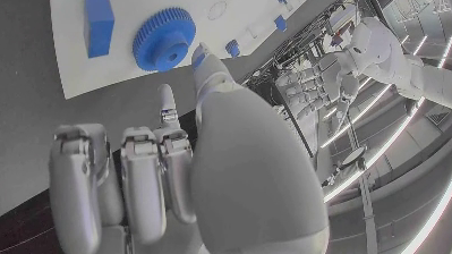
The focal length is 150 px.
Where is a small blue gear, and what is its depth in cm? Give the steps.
Location: (167, 36)
Edges: (148, 70), (179, 8)
Apparent size = sqrt((179 - 148)^2 + (70 - 8)^2) = 69 px
Actual size: about 5.6 cm
Distance = focal length * actual size / apparent size = 150 * 5.6 / 69 = 12.2 cm
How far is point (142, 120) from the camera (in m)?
0.321
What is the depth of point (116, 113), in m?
0.214
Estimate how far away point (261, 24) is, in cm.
25.3
